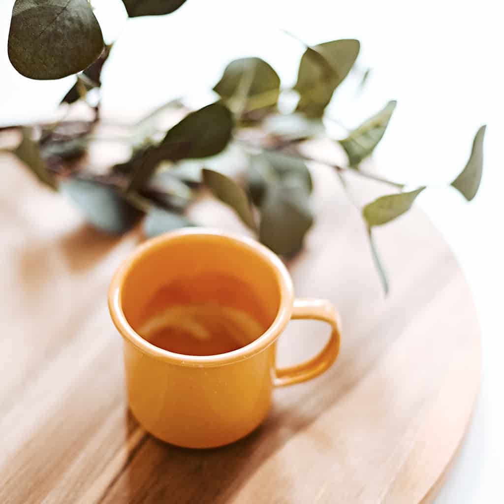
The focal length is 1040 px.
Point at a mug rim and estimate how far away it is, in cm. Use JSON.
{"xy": [212, 358], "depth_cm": 44.1}
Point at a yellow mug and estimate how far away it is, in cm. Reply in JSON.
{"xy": [205, 377], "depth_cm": 44.6}
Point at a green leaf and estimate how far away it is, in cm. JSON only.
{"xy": [188, 140], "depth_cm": 54.0}
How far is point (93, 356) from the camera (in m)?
0.522
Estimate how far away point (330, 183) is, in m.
0.636
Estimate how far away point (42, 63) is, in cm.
43.7
